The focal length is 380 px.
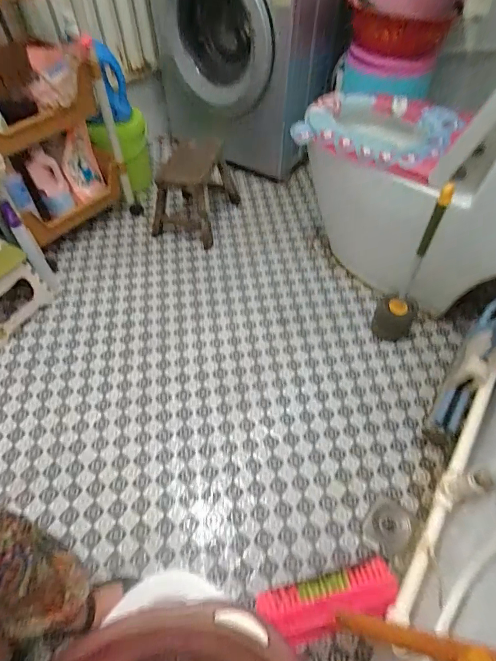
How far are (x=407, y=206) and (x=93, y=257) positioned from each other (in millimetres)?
1037

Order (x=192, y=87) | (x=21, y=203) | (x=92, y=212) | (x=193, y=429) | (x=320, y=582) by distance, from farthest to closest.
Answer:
(x=192, y=87), (x=92, y=212), (x=21, y=203), (x=320, y=582), (x=193, y=429)

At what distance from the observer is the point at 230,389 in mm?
557

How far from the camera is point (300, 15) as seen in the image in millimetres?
1432

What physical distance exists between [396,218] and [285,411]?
63.1cm

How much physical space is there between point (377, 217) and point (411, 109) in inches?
12.35

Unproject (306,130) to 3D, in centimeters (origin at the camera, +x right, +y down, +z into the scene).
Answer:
(17.6, -59.8, 113.0)

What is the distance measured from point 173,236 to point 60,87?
54.4 cm

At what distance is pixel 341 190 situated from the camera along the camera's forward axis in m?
1.176

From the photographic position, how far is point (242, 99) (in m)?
1.475

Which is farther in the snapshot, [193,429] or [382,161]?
[382,161]

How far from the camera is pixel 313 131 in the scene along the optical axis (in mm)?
1131

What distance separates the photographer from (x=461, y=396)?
91.1cm

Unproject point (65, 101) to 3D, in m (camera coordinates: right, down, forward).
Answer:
(-0.507, -0.637, 1.052)

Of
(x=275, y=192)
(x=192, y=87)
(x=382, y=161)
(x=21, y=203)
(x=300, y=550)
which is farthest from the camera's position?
(x=275, y=192)

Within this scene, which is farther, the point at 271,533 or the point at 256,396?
the point at 256,396

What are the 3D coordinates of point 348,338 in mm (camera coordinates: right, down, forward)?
(162, 12, 612)

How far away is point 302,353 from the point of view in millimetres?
597

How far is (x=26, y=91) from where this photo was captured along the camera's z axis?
1112mm

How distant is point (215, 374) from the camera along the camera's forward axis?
22.67 inches

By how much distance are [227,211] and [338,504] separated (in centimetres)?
116.4

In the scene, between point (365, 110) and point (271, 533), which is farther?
point (365, 110)

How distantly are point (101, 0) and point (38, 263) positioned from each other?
1035 millimetres
